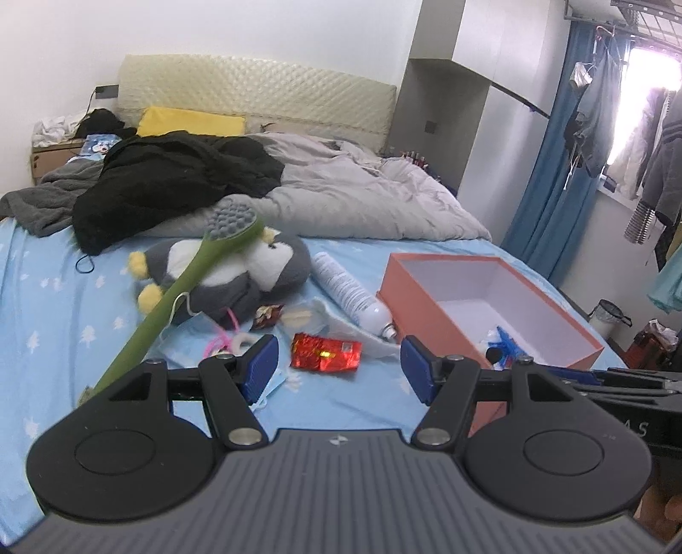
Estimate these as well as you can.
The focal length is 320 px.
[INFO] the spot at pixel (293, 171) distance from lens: 3 ft
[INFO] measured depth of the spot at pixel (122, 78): 4 ft
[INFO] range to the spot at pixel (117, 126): 5 ft
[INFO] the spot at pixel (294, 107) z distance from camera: 6 ft
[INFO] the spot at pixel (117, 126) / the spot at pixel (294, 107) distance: 4 ft
